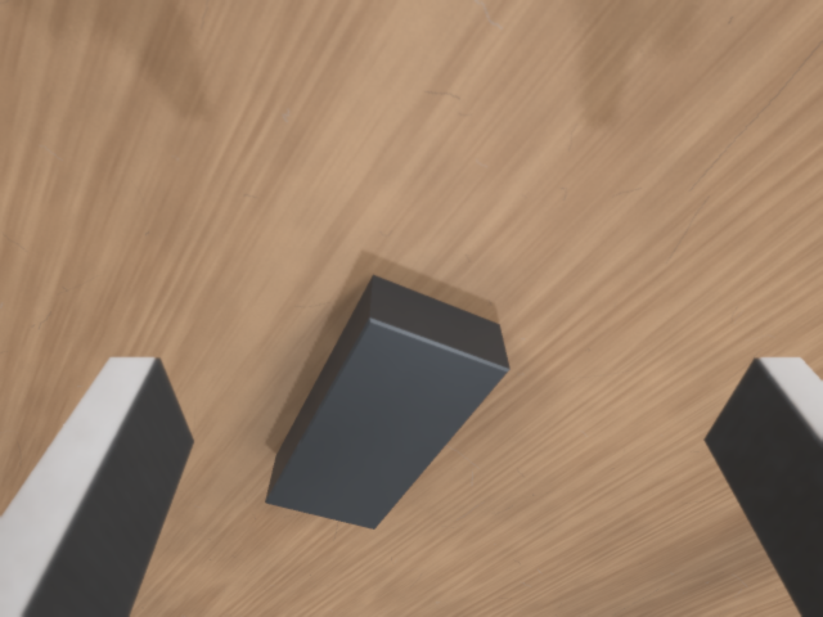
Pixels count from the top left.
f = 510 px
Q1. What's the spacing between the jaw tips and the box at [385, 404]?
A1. Distance from the fingertips to the box at [385, 404]: 8.5 cm.

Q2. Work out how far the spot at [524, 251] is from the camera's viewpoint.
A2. The image puts the spot at [524, 251] at a depth of 16.2 cm.

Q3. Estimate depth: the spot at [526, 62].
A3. The range from the camera to the spot at [526, 62] is 12.8 cm.

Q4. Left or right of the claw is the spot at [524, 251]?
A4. Compared with the jaws, the spot at [524, 251] is off to the right.

